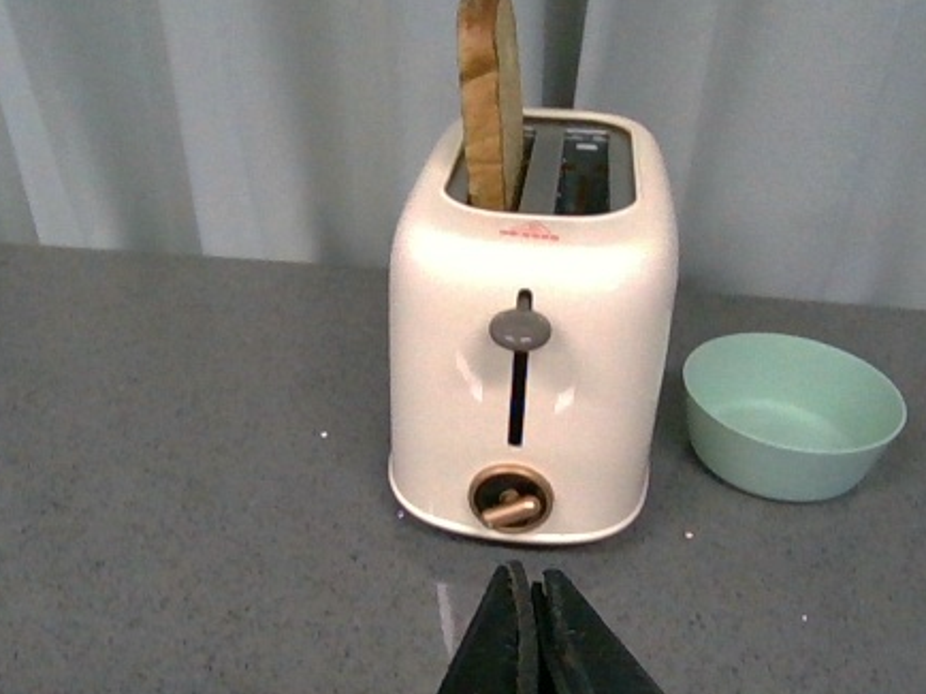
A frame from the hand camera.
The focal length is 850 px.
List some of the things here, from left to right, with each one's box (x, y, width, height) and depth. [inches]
- white toaster: [388, 111, 290, 434]; 12.7 in
- mint green bowl: [683, 333, 224, 169]; 20.8 in

